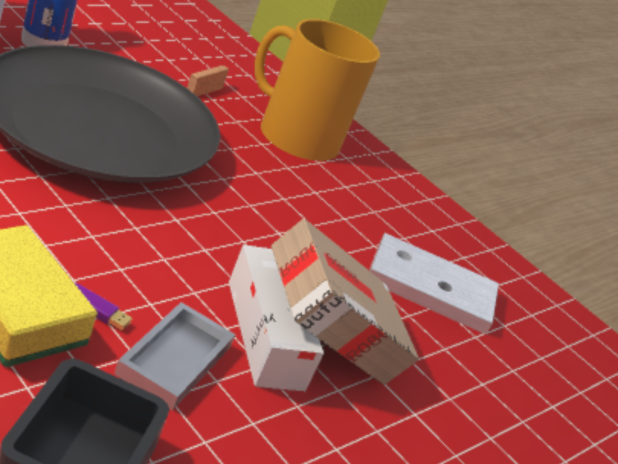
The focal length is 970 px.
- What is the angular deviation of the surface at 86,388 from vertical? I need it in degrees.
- 0°.
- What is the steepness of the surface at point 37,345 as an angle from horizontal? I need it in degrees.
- 88°.
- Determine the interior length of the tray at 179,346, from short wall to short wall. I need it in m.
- 0.074 meters.
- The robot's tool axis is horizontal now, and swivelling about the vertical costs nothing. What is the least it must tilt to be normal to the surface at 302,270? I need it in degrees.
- 29°.
